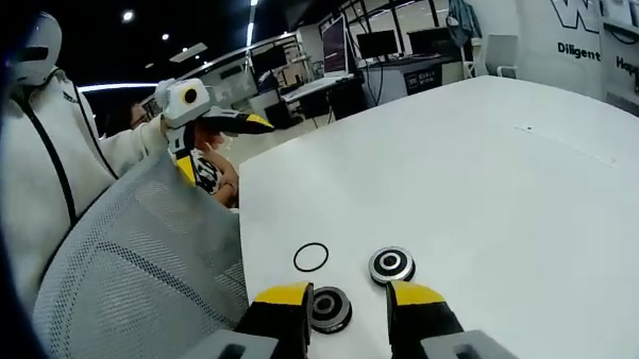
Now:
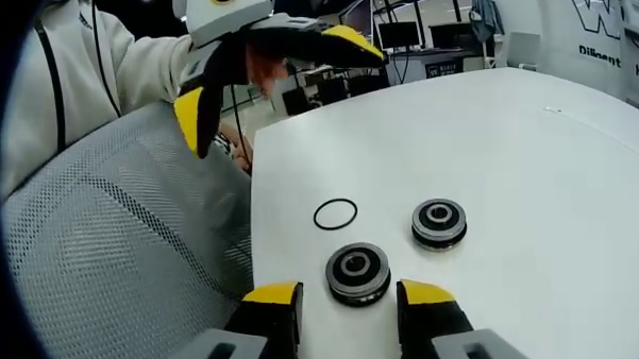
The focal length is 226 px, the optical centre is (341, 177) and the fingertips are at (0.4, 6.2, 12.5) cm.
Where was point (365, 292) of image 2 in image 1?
[332, 324]
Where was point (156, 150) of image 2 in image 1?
[153, 205]
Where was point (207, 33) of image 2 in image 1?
[180, 121]
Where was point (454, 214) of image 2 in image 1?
[402, 260]
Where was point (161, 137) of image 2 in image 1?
[155, 191]
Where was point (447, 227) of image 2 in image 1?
[396, 272]
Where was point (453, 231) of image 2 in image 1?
[402, 274]
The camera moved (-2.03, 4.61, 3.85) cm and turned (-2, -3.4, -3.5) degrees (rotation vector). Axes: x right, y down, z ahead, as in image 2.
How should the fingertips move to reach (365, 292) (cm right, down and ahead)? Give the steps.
Same point in image 1: (332, 324)
Lens distortion: too large to triangulate
Depth: about 12.3 cm
Right of the camera: about 1.4 cm
Down from the camera: about 7.0 cm
From the fingertips = (right, down, depth) - fingertips = (1.4, 7.0, 12.3) - (0.4, 6.2, 12.5) = (1.0, 0.8, -0.2) cm
Between the fingers? yes
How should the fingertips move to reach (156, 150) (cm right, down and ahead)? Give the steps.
Same point in image 1: (153, 205)
Lens distortion: too large to triangulate
Depth: about 18.6 cm
Right of the camera: about -20.4 cm
Down from the camera: about -3.0 cm
From the fingertips = (right, down, depth) - fingertips = (-20.4, -3.0, 18.6) - (0.4, 6.2, 12.5) = (-20.8, -9.2, 6.1) cm
Between the fingers? no
